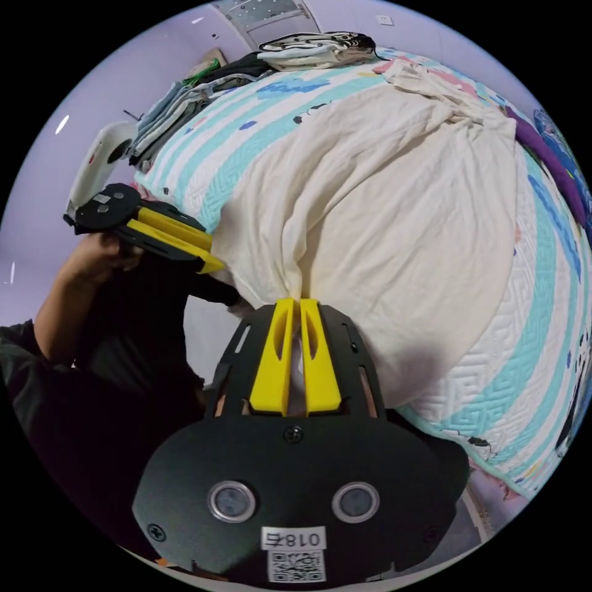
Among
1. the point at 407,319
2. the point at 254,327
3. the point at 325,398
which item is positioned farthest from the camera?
the point at 407,319

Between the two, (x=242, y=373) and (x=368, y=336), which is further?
(x=368, y=336)

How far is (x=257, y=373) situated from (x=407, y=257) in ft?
0.450

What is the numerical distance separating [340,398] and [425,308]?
111 millimetres

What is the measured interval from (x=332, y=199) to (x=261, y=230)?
0.082 m

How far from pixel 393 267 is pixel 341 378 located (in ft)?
0.340

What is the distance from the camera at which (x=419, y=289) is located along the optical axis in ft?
0.394

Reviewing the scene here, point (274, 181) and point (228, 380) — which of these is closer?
point (228, 380)

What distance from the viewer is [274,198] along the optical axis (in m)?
0.169

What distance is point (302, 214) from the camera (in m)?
0.152

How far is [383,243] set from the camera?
0.130 m

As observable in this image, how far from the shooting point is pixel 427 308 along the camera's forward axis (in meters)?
0.118

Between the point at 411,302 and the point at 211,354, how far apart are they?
1174mm

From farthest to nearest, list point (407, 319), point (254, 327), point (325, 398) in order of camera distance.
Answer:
point (407, 319), point (254, 327), point (325, 398)

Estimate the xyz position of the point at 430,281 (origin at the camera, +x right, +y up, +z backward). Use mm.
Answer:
(109, 16, -116)

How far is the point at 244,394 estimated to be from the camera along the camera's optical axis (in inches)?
2.41

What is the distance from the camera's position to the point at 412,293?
0.403ft

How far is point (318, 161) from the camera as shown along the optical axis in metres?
0.149

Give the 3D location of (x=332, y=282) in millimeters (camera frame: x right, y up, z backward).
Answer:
(33, 17, -155)

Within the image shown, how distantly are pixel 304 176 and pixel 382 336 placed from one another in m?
0.173

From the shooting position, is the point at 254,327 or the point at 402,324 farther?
the point at 402,324

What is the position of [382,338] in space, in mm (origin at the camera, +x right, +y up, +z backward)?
(76, -33, -140)

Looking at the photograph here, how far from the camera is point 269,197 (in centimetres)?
17.3
